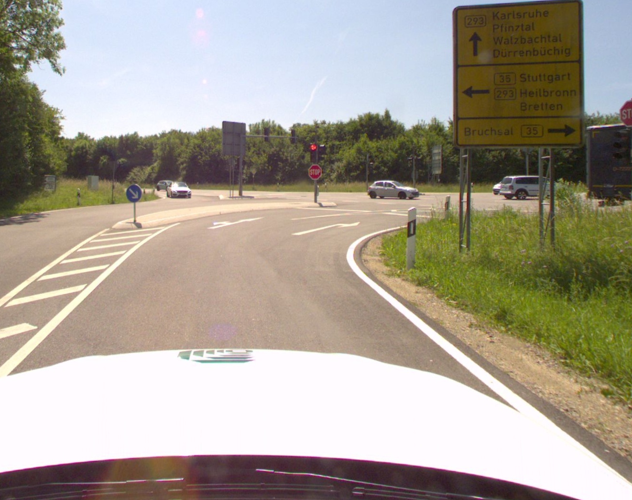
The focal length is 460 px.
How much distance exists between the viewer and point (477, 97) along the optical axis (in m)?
8.69

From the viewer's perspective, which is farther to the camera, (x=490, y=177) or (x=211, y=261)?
(x=490, y=177)

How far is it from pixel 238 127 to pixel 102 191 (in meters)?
14.0

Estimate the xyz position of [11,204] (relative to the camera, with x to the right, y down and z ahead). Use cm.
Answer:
(-1599, -213, 2161)

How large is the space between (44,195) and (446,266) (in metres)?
25.7

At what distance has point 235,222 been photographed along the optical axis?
632 inches

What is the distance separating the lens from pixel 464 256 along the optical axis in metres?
8.60

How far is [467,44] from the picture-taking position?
28.2 feet

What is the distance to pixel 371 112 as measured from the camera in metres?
78.8

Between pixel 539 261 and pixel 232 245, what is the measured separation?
18.5 ft

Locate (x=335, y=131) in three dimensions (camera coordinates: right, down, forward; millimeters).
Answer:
(2918, -19597, 78591)

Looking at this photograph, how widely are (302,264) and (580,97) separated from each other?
17.6 ft

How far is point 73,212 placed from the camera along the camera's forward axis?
19280 mm

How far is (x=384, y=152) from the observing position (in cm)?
7125

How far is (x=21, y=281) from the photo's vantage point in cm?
605

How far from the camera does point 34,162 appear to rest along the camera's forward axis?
25912mm

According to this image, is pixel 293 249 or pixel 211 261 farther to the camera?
pixel 293 249

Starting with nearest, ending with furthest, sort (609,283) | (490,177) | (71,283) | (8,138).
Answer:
(71,283) < (609,283) < (8,138) < (490,177)

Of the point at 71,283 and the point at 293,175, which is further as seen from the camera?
the point at 293,175

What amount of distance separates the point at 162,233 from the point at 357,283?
7208mm

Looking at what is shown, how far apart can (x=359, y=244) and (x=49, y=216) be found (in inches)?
519

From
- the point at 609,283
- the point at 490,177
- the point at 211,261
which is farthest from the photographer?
the point at 490,177

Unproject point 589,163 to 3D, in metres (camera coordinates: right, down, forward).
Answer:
(12.22, -4.17, 24.59)
